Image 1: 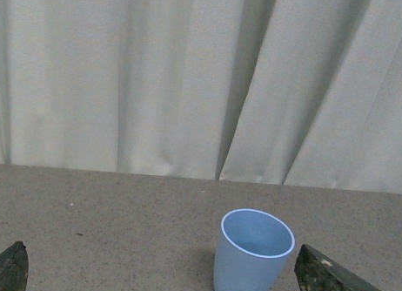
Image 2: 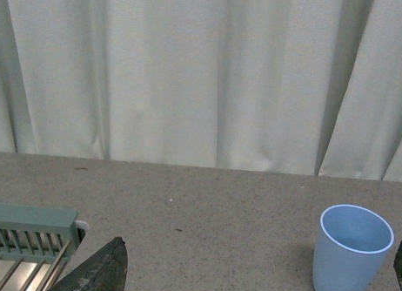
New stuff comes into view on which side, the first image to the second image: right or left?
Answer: left
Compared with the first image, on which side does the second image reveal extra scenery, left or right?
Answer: left
